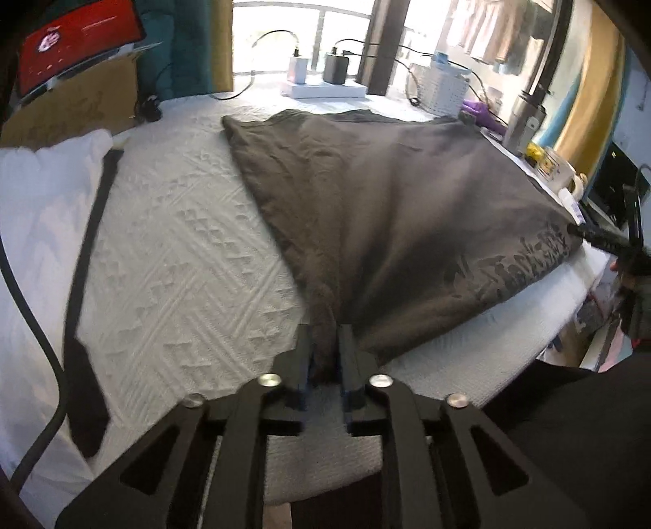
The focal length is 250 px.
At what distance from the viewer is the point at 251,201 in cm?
18.8

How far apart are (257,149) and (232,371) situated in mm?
210

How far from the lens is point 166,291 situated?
130 mm

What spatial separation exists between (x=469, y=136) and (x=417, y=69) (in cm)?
25.6

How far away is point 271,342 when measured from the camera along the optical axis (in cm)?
12.6

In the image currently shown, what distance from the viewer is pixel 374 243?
16.6 cm

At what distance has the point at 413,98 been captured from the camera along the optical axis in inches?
19.11

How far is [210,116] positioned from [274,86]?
229 millimetres

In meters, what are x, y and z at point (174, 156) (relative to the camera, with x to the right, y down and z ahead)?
(-0.162, -0.123, 0.217)

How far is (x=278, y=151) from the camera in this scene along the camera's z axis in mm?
230

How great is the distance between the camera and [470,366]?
13.3cm

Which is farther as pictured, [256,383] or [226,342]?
[226,342]

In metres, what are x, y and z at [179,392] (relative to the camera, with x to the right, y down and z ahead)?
(-0.072, 0.061, 0.100)

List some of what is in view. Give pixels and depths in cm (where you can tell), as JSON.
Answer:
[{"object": "dark grey T-shirt", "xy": [387, 203], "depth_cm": 19.5}, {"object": "black tie", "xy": [79, 285]}, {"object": "white textured table cover", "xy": [183, 252], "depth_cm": 14.9}]

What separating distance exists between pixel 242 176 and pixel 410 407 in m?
0.213

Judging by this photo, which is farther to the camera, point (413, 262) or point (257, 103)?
point (257, 103)

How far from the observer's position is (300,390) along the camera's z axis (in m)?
0.071

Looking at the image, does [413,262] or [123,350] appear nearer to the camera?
[123,350]
